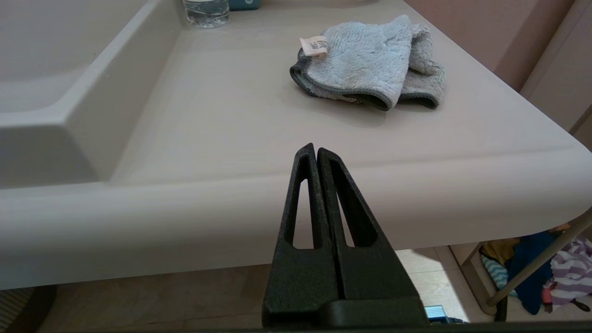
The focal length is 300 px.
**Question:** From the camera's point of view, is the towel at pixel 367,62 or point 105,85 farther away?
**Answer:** That's the towel at pixel 367,62.

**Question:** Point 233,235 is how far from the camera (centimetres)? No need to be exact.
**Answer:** It's 21cm away.

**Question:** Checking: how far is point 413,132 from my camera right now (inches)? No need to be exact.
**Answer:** I'd say 10in.

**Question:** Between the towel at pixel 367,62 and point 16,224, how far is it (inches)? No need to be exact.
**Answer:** They're about 11in apart.

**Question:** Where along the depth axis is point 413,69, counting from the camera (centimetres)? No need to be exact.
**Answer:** About 31cm.

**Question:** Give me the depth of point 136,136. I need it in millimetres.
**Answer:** 257mm or so.

